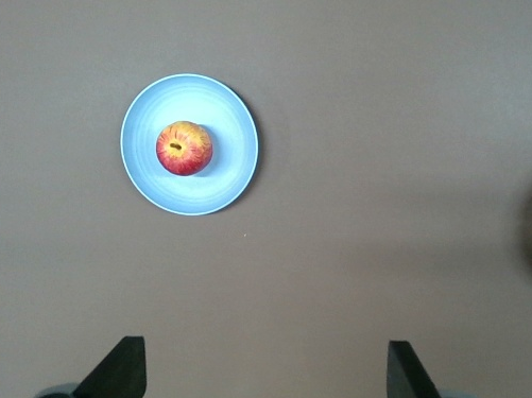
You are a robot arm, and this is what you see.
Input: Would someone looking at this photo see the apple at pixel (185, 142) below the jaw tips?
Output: No.
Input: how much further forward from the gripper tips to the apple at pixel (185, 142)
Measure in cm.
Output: The apple at pixel (185, 142): 38.8cm.
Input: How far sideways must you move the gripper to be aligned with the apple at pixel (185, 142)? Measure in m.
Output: Close to 0.132m left.
